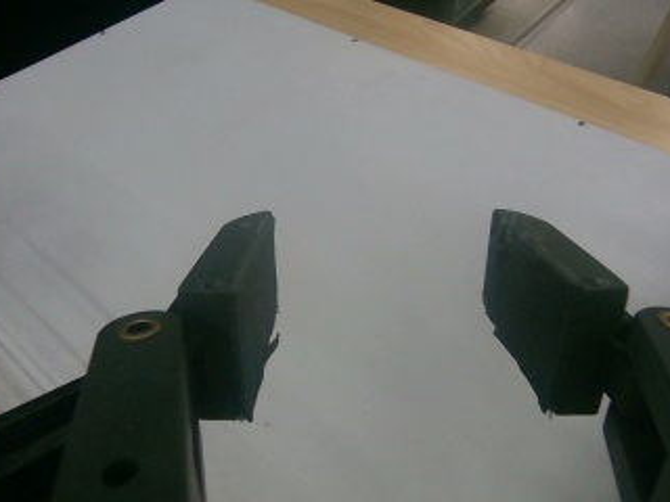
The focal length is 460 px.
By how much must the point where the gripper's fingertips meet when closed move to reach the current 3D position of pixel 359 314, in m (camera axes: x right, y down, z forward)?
(0.000, 0.026, 0.119)

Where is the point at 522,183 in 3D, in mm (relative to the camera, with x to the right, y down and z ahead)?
(117, -42, 280)

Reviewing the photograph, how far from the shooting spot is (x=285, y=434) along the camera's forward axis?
0.198m

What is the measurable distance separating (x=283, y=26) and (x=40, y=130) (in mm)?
218

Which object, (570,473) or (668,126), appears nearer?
(570,473)

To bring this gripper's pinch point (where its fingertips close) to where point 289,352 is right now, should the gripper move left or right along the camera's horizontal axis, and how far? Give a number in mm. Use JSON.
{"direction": "left", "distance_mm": 34}

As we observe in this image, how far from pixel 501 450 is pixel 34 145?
0.353m

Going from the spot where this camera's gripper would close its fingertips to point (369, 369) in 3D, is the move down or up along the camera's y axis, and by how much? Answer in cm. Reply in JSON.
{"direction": "down", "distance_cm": 4.9}

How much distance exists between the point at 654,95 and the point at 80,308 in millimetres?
440

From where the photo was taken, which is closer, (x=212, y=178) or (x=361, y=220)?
(x=361, y=220)

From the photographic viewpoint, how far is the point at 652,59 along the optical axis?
1295 mm

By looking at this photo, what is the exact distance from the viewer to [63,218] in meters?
0.284

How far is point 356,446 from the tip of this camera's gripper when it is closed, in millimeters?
111

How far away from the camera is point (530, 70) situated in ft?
1.279

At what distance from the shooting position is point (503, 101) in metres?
0.332

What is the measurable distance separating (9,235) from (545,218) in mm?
319

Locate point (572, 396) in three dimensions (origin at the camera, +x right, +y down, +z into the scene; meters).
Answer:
(0.040, 0.025, 0.075)

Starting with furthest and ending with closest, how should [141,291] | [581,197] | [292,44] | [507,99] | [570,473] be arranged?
1. [292,44]
2. [507,99]
3. [581,197]
4. [141,291]
5. [570,473]

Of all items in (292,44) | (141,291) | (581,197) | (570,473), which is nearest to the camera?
(570,473)

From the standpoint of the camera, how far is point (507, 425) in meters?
0.193

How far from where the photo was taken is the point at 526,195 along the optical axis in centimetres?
27.3

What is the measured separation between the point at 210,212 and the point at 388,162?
118 mm

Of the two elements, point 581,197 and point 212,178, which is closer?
point 581,197

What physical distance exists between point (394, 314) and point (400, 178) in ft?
0.323

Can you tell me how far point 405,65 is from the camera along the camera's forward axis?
36.6 cm

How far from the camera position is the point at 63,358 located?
227mm

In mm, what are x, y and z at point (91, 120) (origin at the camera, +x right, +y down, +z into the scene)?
(-181, -97, 343)
